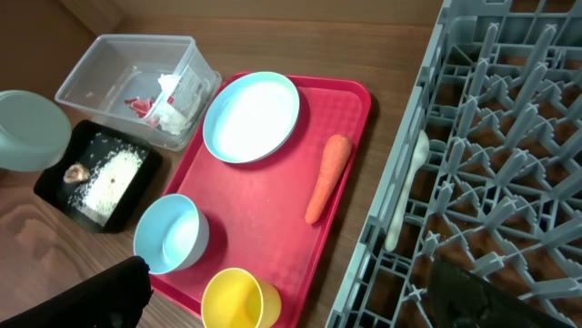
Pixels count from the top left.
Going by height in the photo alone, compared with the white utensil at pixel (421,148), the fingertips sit lower.
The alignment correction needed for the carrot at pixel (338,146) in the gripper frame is 68 millimeters to the right and 76 millimeters down.
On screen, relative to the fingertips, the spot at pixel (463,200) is higher.
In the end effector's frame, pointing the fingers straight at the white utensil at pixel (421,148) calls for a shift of 162 millimeters to the right and 62 millimeters down.
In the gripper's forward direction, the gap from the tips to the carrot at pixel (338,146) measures 308 millimeters.
